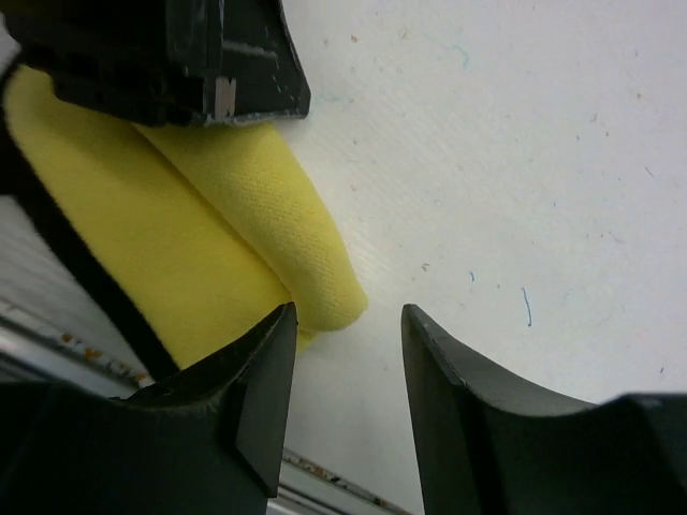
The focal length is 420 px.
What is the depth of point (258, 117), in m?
0.15
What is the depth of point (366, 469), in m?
0.22
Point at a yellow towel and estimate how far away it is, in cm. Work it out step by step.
Position in the image: (162, 248)
Edges: (95, 258), (277, 132)
Size in pixels = √((277 − 95)² + (258 − 132)²) = 221 px
True size ≈ 9.0 cm
Depth = focal length × true size / size in pixels = 420 × 9.0 / 221 = 17.1 cm
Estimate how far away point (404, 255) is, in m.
0.22
